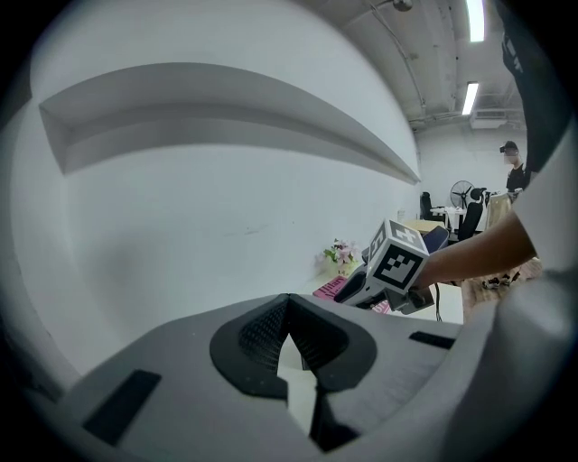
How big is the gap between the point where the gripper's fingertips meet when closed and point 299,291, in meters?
0.48

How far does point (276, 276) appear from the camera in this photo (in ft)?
1.66

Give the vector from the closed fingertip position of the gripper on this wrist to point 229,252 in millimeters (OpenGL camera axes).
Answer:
(-193, -18, -290)

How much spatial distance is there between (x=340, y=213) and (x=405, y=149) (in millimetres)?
1540

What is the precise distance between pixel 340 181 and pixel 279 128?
1.327 ft

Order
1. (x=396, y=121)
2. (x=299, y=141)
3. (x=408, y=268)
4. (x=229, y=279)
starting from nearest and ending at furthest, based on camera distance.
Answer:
1. (x=408, y=268)
2. (x=229, y=279)
3. (x=299, y=141)
4. (x=396, y=121)

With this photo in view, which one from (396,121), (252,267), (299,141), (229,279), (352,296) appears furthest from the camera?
(396,121)

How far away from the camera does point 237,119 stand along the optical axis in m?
0.36

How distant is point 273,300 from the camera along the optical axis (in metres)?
0.09

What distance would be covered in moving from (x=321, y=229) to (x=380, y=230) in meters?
0.43

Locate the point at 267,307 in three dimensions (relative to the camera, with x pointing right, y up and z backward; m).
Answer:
(-0.014, -0.052, -0.083)

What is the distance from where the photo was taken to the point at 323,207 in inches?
24.39

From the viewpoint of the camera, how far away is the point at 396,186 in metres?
1.36

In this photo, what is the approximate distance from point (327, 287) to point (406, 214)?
2244 millimetres

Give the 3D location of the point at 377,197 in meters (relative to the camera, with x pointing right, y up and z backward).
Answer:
(0.731, 0.266, -0.997)

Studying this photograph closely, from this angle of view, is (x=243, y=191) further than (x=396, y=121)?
No

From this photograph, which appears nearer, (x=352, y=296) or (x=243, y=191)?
(x=352, y=296)

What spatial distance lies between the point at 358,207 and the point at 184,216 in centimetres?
88.8

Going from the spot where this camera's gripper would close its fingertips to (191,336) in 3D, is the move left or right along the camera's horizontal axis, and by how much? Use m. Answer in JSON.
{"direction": "left", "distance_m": 0.054}

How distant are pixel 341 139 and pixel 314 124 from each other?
0.771ft

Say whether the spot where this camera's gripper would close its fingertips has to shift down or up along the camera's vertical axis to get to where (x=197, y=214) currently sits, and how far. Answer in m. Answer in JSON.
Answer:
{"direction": "up", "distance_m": 0.095}

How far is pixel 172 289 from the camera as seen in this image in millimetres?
305

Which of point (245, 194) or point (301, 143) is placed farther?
point (301, 143)

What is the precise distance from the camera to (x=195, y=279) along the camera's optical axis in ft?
1.13

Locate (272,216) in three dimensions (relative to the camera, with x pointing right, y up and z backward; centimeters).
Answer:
(-6.0, 4.6, -47.4)

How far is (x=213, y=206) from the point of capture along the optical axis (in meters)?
0.36

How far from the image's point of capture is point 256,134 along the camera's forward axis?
406 mm
